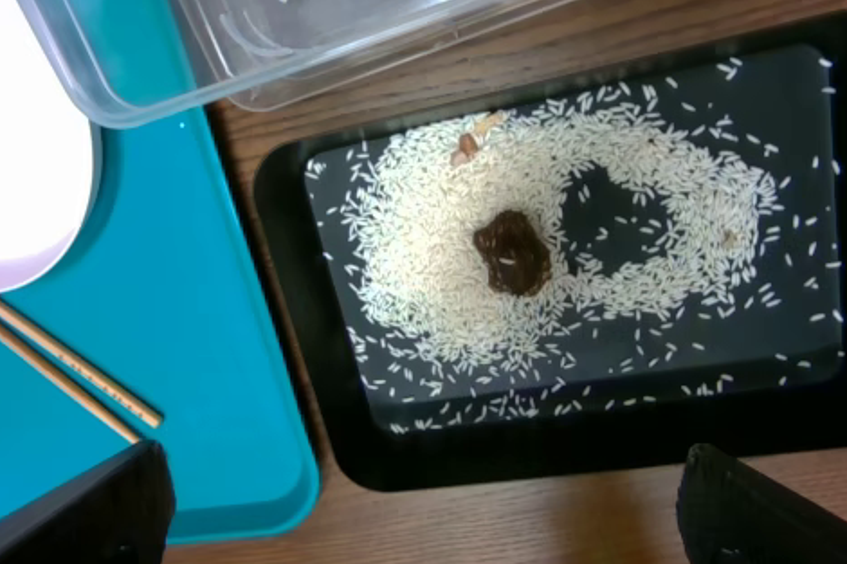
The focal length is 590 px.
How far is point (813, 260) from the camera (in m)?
0.27
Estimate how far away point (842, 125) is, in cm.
25.3
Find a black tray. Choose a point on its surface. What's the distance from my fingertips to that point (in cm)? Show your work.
Where the fingertips would meet: pixel (420, 475), depth ≈ 9.5 cm
Black tray: pixel (842, 404), depth ≈ 28.6 cm
Ahead = object depth − fingertip depth = 28.6 − 9.5 = 19.1 cm
Right of the fingertips ≈ 20.8 cm
Down from the fingertips ≈ 3.6 cm
Total distance = √(ahead² + right² + down²) = √(19.1² + 20.8² + 3.6²) = 28.5 cm
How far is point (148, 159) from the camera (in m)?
0.31
